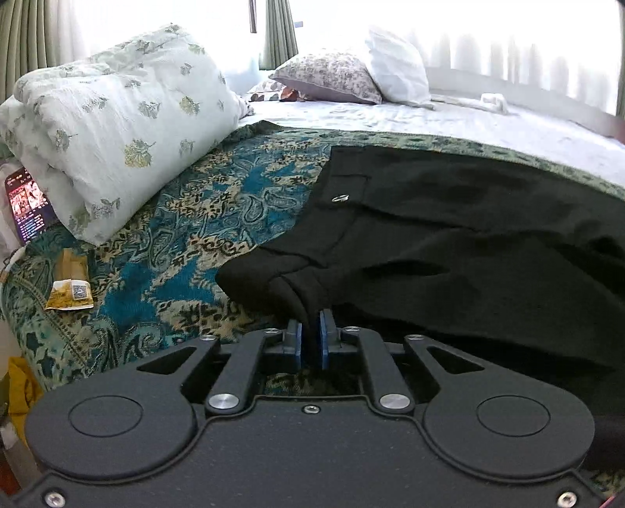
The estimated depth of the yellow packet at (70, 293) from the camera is 18.4 centimeters.
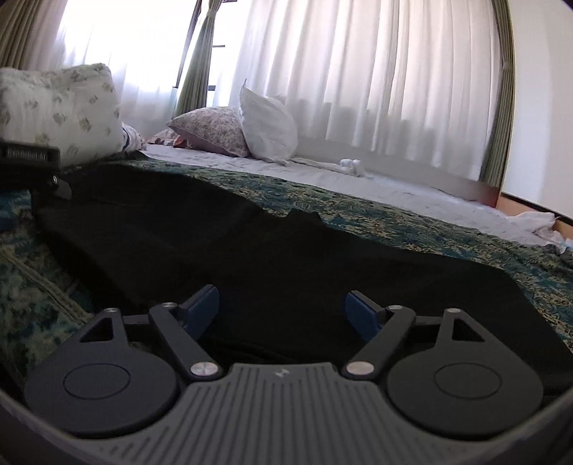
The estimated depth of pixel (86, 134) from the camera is 49.5 centimeters.
